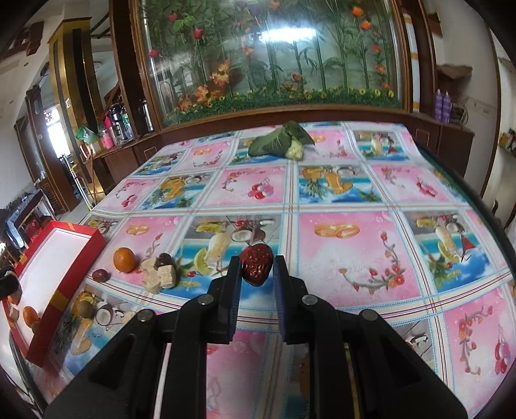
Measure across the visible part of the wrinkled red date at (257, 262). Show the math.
Physical span ~ 2.7 cm
Endpoints: (255, 244), (260, 285)
Span in the image = sqrt((260 - 255)**2 + (285 - 244)**2) = 41 px
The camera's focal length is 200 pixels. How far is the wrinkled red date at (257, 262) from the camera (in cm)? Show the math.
Distance from the camera = focal length * physical span / span in the image = 200 * 2.7 / 41 = 13.2 cm
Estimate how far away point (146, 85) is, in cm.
109.7
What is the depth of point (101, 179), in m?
1.627
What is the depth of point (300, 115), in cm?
107.5
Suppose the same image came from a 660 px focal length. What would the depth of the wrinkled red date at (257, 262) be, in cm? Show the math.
Distance from the camera = focal length * physical span / span in the image = 660 * 2.7 / 41 = 43.5 cm
